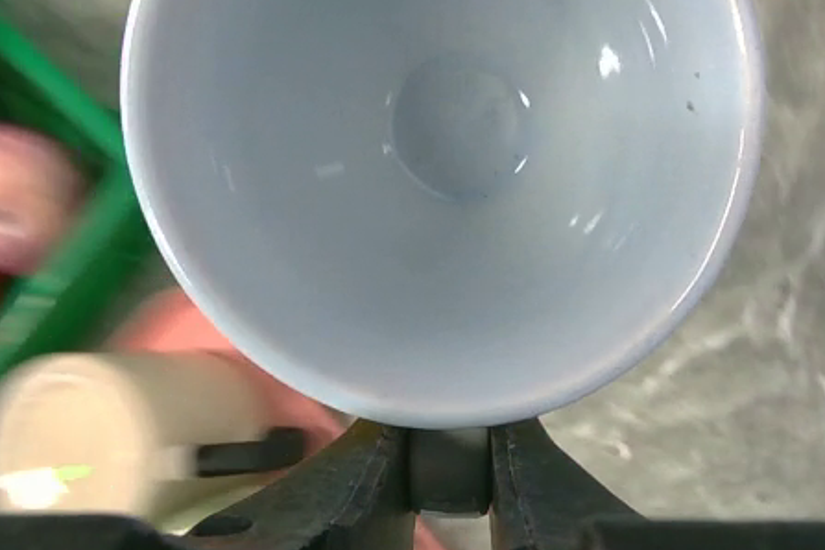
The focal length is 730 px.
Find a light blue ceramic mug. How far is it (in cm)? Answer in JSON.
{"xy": [442, 106], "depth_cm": 13.3}
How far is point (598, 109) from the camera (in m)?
0.117
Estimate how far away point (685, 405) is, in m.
0.322
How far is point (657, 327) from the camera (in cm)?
9.7
